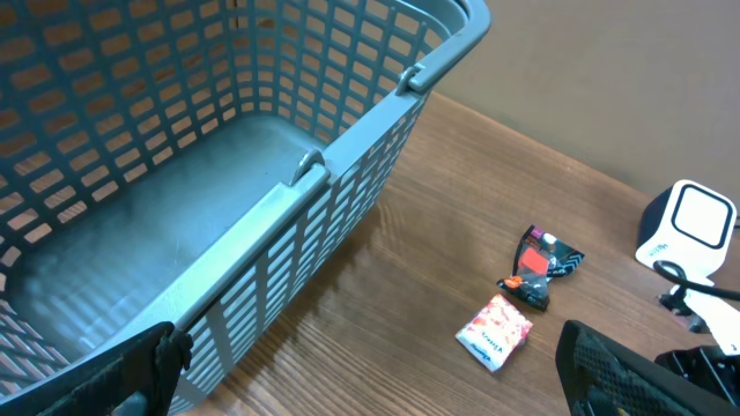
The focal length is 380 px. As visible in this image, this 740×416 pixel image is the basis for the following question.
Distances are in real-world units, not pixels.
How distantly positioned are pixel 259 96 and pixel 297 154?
0.318 ft

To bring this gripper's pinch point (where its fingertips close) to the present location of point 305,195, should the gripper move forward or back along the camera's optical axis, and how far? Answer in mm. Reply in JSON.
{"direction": "forward", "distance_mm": 61}

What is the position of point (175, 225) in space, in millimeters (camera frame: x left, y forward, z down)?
(219, 418, 19)

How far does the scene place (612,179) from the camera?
2.145ft

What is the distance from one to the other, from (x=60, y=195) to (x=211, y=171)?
0.150m

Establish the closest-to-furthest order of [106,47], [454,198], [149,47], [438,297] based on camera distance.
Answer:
[106,47]
[149,47]
[438,297]
[454,198]

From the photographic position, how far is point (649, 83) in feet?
1.818

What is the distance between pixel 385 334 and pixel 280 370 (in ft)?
0.384

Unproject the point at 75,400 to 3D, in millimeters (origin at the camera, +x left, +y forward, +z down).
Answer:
(50, 63, 32)

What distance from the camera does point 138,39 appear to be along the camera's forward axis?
1.165 ft

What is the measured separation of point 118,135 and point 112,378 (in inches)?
15.65

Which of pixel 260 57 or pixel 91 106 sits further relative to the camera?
pixel 260 57

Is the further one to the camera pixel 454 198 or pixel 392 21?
pixel 454 198

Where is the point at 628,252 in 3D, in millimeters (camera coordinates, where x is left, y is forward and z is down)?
(-387, 558, 65)

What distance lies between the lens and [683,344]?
0.479m

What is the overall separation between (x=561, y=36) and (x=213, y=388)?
0.650 metres

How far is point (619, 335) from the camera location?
1.540 feet

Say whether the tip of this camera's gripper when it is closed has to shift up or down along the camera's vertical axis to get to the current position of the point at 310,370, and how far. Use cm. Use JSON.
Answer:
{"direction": "down", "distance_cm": 13.0}

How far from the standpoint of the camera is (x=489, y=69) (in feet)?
2.145

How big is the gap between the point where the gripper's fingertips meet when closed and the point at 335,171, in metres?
0.097

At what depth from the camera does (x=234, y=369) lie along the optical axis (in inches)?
14.38

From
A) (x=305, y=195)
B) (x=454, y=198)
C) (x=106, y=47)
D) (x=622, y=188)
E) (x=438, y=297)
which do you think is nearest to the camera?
(x=305, y=195)

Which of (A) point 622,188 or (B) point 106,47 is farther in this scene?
(A) point 622,188

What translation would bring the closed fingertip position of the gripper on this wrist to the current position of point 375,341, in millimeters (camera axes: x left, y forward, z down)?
(-6, 314, 111)

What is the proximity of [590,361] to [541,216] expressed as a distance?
1.747 ft

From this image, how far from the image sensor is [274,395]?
360mm

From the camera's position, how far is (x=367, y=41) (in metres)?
0.395
